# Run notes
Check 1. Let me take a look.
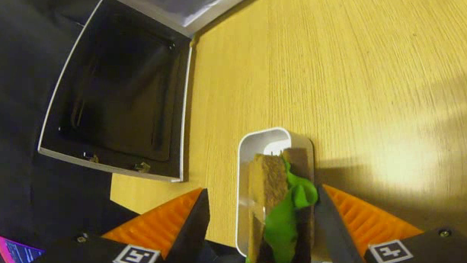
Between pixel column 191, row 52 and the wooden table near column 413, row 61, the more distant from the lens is pixel column 191, row 52.
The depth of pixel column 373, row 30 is 0.22 m.
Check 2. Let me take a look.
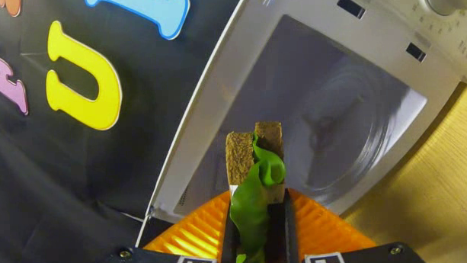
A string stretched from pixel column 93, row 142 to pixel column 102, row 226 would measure 0.43 m.
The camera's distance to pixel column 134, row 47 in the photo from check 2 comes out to 0.53 m.
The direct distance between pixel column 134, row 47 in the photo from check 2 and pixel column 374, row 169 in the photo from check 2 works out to 0.56 m.
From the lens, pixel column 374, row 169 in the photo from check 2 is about 0.23 m away.
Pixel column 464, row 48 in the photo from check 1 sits 0.14 m from the camera.
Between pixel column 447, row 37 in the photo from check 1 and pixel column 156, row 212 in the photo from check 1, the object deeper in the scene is pixel column 447, row 37 in the photo from check 1.
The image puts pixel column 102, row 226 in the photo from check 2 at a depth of 0.86 m.
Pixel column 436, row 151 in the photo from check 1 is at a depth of 0.17 m.
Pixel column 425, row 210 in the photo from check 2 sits 0.18 m from the camera.
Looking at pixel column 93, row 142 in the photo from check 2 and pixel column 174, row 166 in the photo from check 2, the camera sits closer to pixel column 174, row 166 in the photo from check 2.
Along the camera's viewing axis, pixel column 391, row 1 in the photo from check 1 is 0.20 m out.
